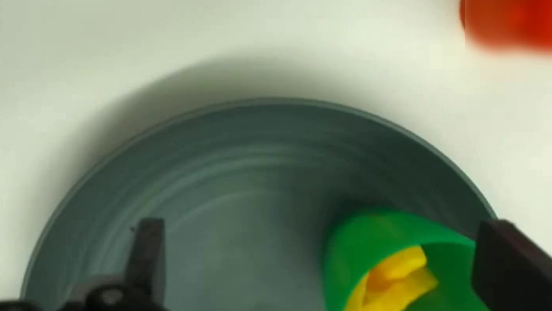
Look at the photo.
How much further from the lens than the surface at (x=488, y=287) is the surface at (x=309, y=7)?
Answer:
12.3 cm
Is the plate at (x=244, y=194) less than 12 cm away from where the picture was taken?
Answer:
no
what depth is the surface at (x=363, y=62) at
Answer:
29.4 cm
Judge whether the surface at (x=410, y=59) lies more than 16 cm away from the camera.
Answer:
yes
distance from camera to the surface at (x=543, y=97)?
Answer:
31.2 cm
